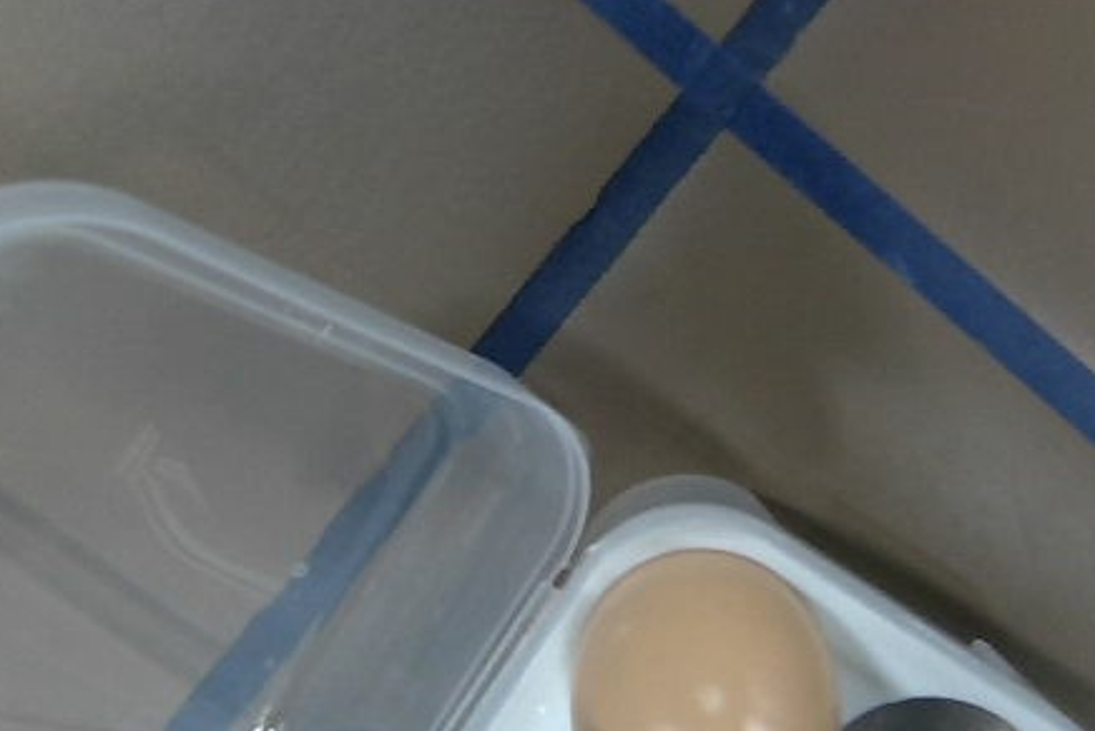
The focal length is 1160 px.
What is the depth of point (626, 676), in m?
0.18
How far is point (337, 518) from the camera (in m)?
0.22
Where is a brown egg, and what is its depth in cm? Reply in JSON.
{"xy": [701, 684], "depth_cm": 17.3}
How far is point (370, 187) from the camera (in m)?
0.21
